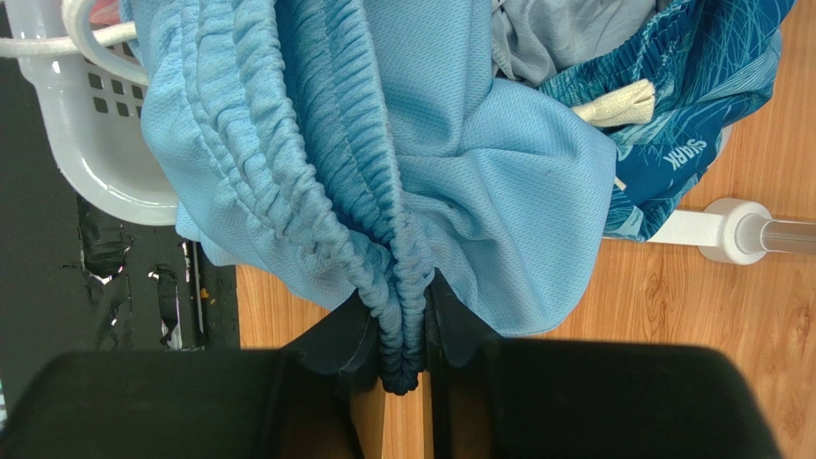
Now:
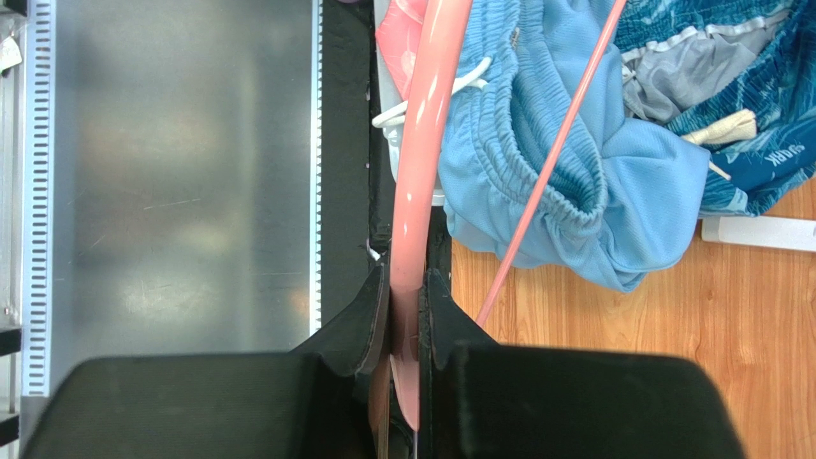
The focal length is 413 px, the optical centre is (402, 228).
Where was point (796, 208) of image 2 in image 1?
hidden
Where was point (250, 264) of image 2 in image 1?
out of view
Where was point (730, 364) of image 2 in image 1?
hidden
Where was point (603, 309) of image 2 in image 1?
hidden
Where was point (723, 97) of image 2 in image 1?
[619, 58]
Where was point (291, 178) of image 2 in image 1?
out of view
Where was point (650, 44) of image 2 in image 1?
out of view
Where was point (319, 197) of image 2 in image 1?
out of view
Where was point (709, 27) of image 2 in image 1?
out of view
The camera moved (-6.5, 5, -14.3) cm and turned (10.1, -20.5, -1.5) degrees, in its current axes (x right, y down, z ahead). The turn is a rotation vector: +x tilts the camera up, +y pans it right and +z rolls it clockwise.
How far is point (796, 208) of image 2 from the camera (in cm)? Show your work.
In image 1: hidden, so can't triangulate
Depth ≈ 40.2 cm
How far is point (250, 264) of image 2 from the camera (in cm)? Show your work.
In image 1: out of view, so can't triangulate
Depth ≈ 47.3 cm
